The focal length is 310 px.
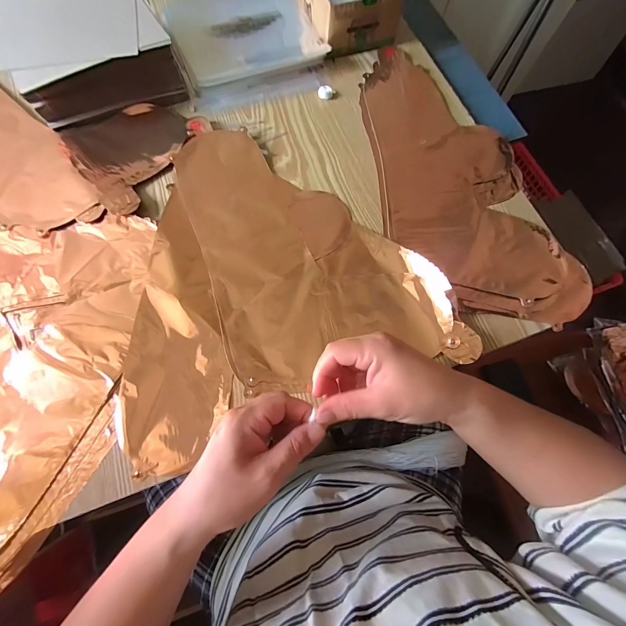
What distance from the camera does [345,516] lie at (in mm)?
365

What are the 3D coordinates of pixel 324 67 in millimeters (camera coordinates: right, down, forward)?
(19, -403, 507)

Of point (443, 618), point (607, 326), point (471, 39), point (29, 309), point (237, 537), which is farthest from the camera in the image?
point (471, 39)

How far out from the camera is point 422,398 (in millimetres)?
232

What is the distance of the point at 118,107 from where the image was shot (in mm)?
460

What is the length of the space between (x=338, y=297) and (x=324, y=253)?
0.207 feet

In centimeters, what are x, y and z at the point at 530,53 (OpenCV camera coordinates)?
(76.8, -91.5, 108.9)

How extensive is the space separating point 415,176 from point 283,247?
0.738 ft

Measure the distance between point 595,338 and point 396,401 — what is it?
2.057 feet

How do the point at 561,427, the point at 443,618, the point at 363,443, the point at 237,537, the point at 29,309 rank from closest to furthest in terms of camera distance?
the point at 443,618
the point at 561,427
the point at 29,309
the point at 237,537
the point at 363,443

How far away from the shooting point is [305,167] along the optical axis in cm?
44.5

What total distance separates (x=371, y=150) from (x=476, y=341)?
309 millimetres

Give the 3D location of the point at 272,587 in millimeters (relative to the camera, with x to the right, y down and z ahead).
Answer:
(-38, 257, 289)

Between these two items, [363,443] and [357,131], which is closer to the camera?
[357,131]

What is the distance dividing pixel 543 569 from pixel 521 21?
1.31m

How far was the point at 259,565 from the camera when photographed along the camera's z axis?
1.037 feet

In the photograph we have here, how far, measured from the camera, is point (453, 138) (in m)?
0.47

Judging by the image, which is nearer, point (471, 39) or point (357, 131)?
point (357, 131)

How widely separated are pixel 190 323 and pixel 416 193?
0.35m

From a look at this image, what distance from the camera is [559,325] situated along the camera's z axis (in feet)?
1.24

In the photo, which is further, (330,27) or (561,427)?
(330,27)

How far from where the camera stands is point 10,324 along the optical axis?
0.36 meters

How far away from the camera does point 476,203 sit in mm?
432
